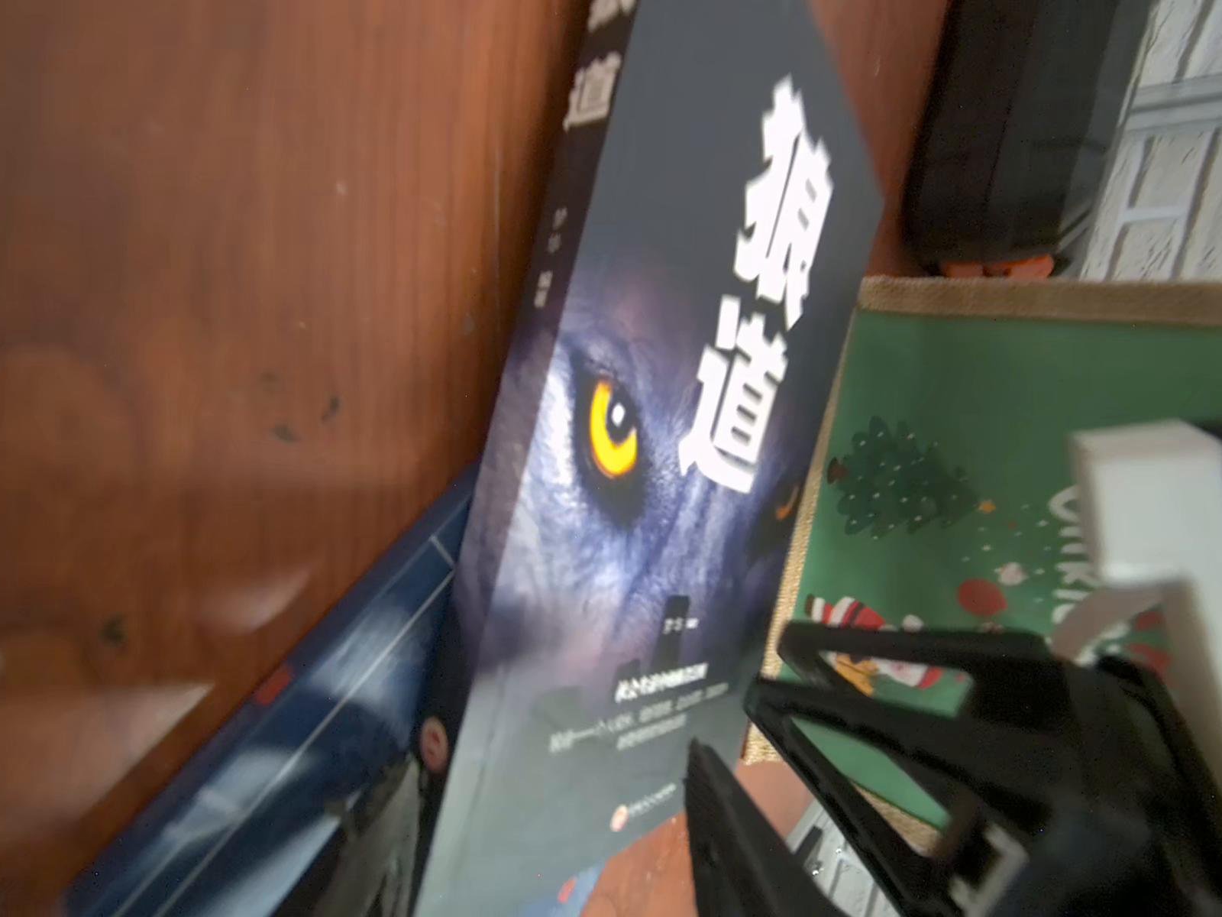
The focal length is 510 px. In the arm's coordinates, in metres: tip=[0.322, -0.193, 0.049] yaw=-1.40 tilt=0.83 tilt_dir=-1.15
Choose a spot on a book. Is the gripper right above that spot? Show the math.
Book: at (713, 205)
Going straight down, the gripper lands at: (508, 719)
Gap right in the image ≈ 0.060 m
Gap up in the image ≈ 0.095 m
Image right, in the arm's axes = (cos(yaw), sin(yaw)) = (cos(-1.40), sin(-1.40)) = (0.170, -0.985)
Image up, in the arm's axes = (-sin(yaw), cos(yaw)) = (0.985, 0.170)
Move = gap right × image right + gap up × image up = 0.060 × (0.170, -0.985) + 0.095 × (0.985, 0.170) = (0.104, -0.043) m
New position = tip + move = (0.322, -0.193) + (0.104, -0.043) = (0.426, -0.236) m
Length of the move = √(0.104² + (-0.043)²) = 0.113 m
Lined up (within 0.02 m)? 0.113 ≥ 0.02, so no
